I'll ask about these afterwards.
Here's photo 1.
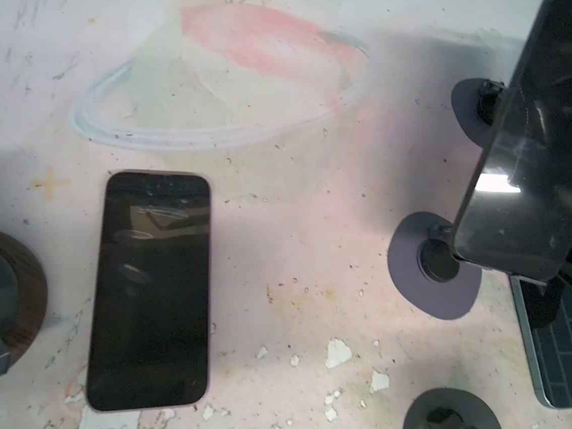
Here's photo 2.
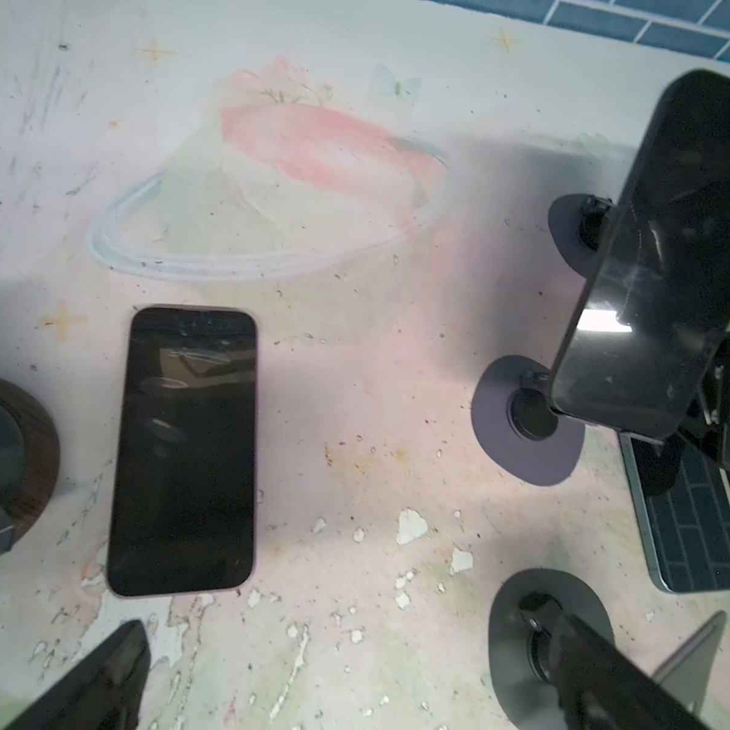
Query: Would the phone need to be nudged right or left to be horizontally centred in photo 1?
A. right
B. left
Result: A. right
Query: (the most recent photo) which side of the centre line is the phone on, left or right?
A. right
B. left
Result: B. left
